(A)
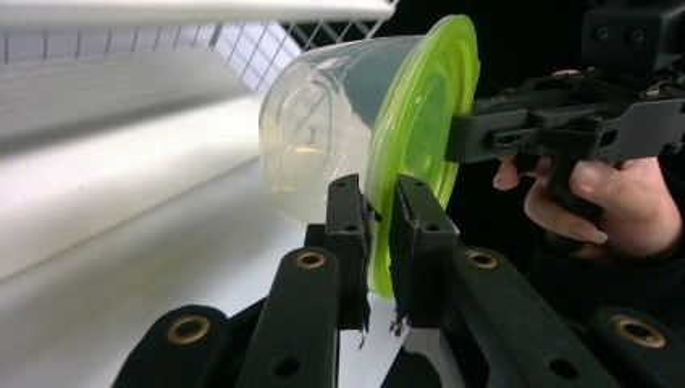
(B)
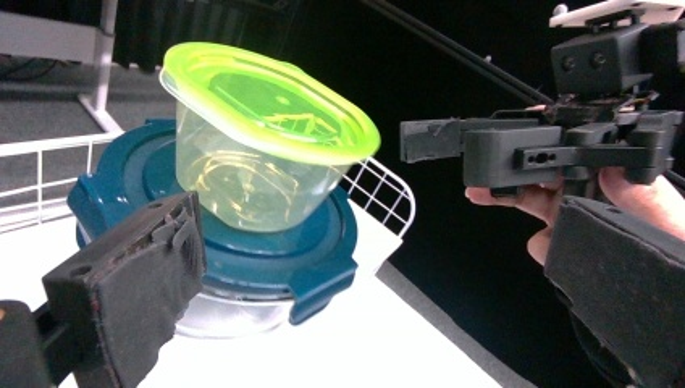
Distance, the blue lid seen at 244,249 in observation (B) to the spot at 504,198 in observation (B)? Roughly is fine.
15 centimetres

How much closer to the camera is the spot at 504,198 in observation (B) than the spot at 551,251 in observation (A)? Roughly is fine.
4 centimetres

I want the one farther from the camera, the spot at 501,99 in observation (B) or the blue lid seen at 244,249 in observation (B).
the spot at 501,99 in observation (B)

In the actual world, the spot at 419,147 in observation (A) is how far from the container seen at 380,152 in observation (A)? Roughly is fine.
8 centimetres

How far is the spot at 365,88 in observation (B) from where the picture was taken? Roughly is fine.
129 centimetres

